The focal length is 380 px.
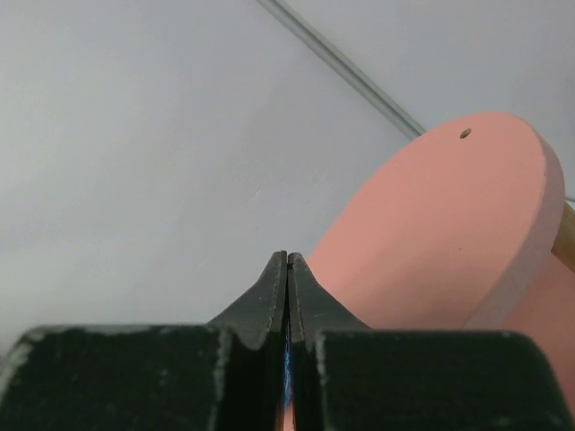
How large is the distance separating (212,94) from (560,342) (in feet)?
2.30

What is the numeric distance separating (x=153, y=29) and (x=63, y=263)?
537 millimetres

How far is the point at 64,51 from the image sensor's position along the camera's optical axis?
71.4 centimetres

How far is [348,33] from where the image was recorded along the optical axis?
67.0cm

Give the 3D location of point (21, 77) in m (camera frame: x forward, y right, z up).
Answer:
(0.718, -0.510, 0.264)

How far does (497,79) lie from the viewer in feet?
1.59

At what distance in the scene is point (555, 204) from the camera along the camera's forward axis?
160 millimetres

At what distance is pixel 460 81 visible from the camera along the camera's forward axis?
0.55 m

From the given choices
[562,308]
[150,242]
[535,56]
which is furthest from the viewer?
[150,242]

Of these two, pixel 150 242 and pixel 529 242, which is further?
pixel 150 242

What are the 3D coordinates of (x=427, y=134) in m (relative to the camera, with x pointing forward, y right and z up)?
(0.282, 0.105, 0.061)

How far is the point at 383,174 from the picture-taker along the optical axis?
1.001 ft

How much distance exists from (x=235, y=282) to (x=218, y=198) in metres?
0.21

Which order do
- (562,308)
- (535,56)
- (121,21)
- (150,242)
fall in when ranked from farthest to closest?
(150,242)
(121,21)
(535,56)
(562,308)

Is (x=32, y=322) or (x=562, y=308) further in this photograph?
(x=32, y=322)

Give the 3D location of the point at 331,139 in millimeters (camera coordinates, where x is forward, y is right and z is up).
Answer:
(831, 98, 168)

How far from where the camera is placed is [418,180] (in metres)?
0.25

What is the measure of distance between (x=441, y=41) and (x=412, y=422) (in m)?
0.57

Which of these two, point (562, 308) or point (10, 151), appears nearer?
point (562, 308)

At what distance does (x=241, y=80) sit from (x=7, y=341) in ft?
2.64

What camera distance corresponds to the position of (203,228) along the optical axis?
854mm

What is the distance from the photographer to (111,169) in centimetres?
78.9

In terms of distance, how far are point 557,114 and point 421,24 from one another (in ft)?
0.68
